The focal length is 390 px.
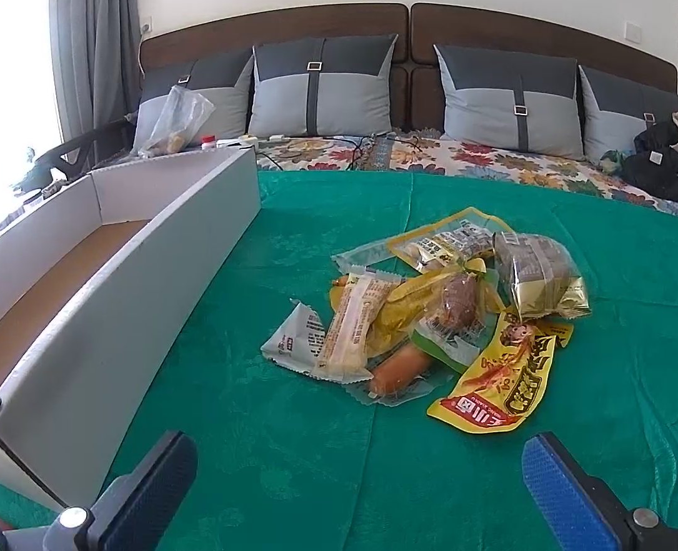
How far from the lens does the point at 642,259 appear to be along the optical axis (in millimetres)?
426

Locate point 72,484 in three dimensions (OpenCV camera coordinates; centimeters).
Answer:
(-16.3, 11.7, 16.3)

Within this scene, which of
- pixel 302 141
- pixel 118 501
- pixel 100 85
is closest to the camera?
pixel 118 501

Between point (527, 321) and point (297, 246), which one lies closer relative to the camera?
point (527, 321)

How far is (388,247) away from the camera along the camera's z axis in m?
0.419

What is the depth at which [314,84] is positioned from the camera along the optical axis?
52.22 inches

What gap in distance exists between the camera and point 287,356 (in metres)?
0.285

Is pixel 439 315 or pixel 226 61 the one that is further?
pixel 226 61

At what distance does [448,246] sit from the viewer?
1.322ft

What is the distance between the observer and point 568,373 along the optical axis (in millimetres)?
264

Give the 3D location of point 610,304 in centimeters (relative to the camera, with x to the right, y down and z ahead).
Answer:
(29.2, 2.3, 33.9)

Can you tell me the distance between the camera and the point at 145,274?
10.67 inches

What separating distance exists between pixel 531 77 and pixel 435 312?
1.385 m

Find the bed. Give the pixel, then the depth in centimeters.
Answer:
(478, 519), 17.4 centimeters

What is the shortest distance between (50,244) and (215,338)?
37.4 cm

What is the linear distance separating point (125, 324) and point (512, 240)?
13.78 inches

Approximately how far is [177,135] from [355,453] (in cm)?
148.1

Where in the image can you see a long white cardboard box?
(59, 300)

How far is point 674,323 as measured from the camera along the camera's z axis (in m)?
0.306
